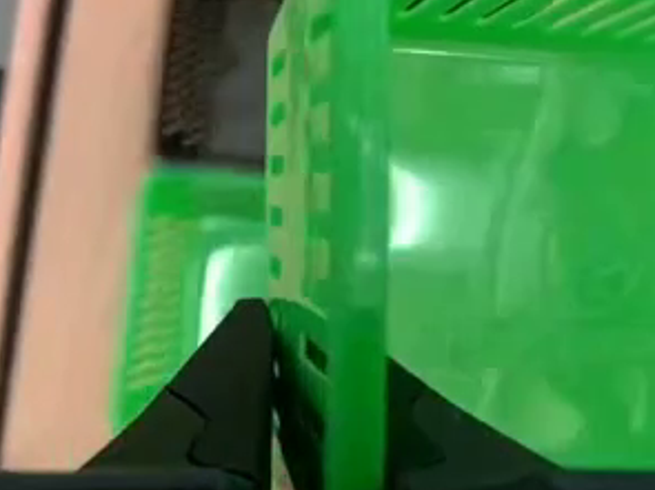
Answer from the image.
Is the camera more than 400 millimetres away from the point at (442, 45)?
No.
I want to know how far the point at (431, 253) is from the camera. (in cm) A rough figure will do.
Approx. 18 centimetres.
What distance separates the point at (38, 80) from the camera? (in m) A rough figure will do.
Approx. 0.38 metres.
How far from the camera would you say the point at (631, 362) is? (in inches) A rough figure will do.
Approx. 8 inches.
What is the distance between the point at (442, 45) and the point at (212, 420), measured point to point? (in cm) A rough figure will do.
Approx. 13 centimetres.
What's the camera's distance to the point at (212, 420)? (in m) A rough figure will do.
Approx. 0.07 metres.
